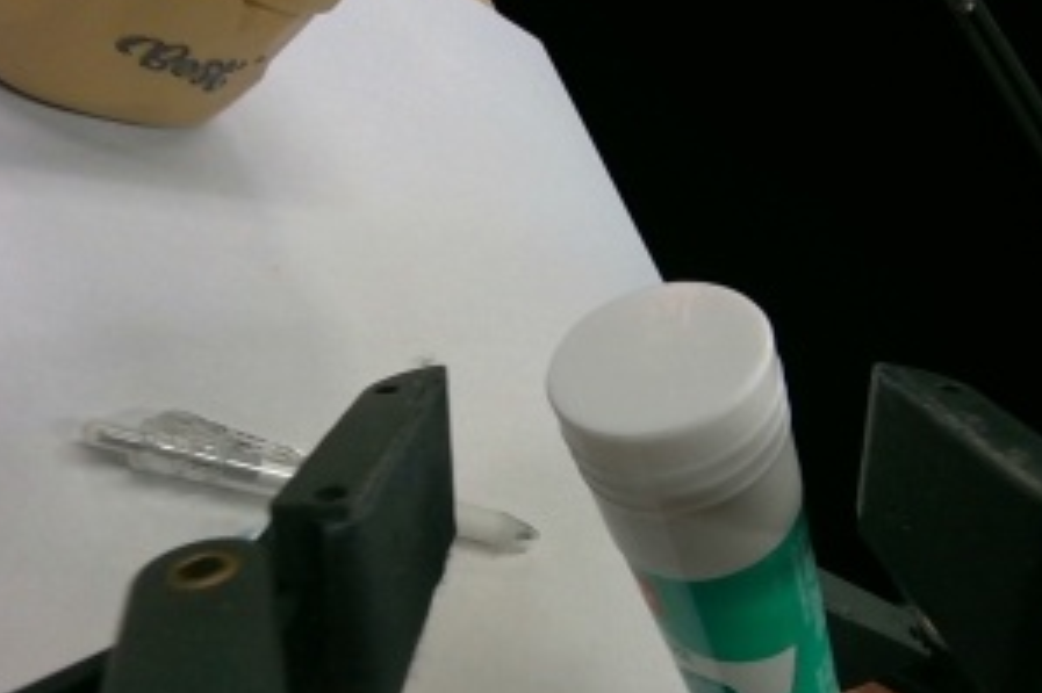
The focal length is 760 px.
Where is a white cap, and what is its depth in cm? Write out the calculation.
Location: (667, 398)
Opposite edges: (563, 425), (780, 371)
Span in pixels = √((780 − 563)² + (425 − 371)²) = 224 px
Real span ≈ 2.5 cm
Depth = focal length × real span ÷ span in pixels = 760 × 2.5 ÷ 224 = 8.5 cm
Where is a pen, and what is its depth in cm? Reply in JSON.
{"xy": [182, 444], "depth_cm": 17.7}
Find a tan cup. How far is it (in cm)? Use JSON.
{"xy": [130, 33], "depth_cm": 18.1}
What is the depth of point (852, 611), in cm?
15.1
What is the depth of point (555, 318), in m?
0.39
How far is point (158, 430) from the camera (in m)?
0.17
